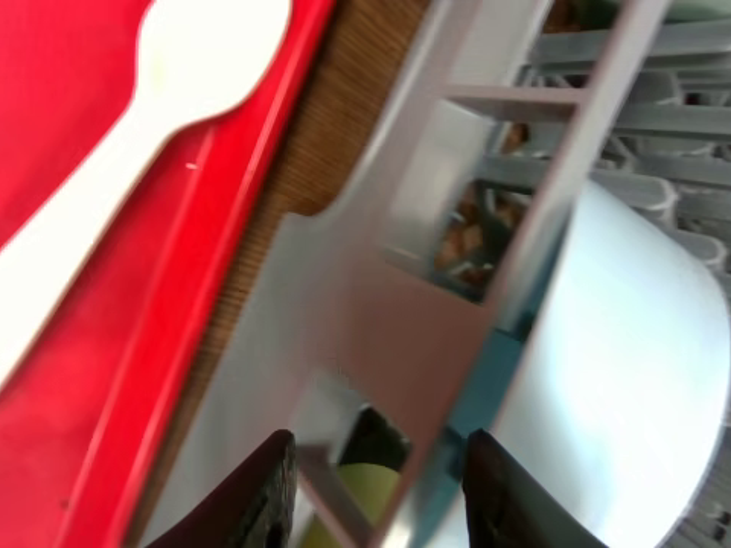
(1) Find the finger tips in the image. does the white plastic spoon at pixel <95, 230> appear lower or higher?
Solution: Higher
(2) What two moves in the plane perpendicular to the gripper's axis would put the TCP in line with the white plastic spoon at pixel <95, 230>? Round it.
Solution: Left: 3 inches / up: 1 inch
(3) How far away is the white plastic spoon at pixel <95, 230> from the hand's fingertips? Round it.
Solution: About 4 inches
